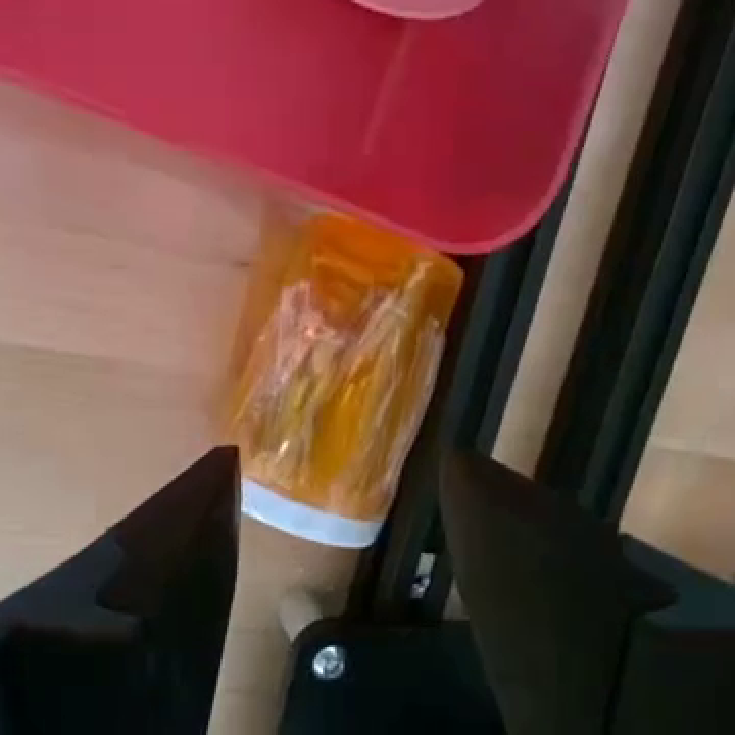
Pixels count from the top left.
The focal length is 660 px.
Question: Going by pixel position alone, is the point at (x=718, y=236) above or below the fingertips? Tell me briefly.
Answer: The point at (x=718, y=236) appears above the fingertips in the photo.

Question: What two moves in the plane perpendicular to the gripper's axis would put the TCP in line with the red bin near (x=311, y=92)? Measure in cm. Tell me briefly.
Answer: Go 0.5 centimetres left and 6.2 centimetres up.

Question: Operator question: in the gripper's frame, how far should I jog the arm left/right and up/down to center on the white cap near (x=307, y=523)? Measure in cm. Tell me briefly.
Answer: Go 0.6 centimetres left and 3.6 centimetres down.

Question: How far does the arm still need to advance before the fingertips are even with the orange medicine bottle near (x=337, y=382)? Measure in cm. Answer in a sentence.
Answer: The forward offset of the orange medicine bottle near (x=337, y=382) from the gripper's fingertips along the gripper's axis is 5.1 centimetres.

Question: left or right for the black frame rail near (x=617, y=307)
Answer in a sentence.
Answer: To line up with the black frame rail near (x=617, y=307), the gripper must shift right.

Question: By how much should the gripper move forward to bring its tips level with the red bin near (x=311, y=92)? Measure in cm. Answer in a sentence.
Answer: The gripper's remaining advance to be level with the red bin near (x=311, y=92) is 7.6 centimetres.

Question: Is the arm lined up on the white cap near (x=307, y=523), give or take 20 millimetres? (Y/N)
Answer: N.

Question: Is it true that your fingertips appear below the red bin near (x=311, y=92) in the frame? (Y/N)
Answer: Y.

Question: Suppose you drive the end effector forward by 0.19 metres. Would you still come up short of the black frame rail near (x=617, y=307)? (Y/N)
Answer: N.

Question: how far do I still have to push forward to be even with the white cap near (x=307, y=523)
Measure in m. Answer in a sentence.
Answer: Along the tool axis, the white cap near (x=307, y=523) sits beyond the tool tip by 0.041 metres.

